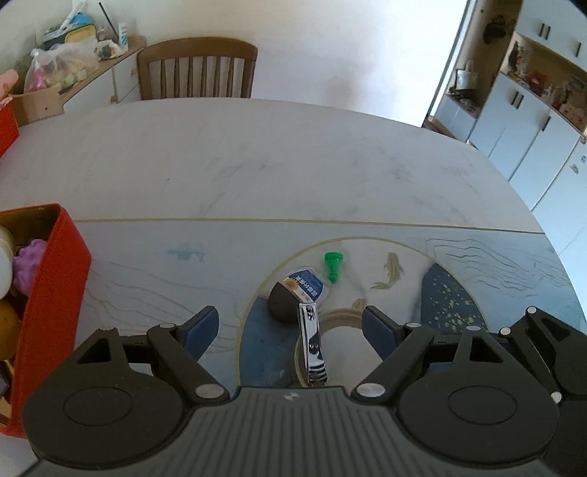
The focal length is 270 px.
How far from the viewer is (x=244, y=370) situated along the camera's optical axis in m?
0.176

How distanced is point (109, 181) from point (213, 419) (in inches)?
12.76

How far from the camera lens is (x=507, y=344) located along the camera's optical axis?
0.117m

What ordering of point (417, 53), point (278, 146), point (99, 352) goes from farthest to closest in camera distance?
1. point (417, 53)
2. point (278, 146)
3. point (99, 352)

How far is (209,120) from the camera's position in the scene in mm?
380

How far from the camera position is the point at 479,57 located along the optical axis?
1858 millimetres

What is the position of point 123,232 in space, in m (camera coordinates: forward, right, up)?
(0.233, -0.164, 0.012)

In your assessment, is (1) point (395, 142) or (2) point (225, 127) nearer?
(2) point (225, 127)

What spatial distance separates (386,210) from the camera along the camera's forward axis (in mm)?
306

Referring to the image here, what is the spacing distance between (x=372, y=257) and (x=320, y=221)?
2.55 inches

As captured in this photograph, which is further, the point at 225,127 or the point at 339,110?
the point at 339,110

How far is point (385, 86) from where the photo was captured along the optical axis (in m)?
1.026

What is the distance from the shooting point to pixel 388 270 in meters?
0.251

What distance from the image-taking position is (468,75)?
2.011 metres

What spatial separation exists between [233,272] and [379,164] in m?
0.262

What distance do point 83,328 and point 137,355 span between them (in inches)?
5.71

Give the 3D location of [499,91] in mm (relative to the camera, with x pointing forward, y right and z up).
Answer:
(1560, 1790, 1317)
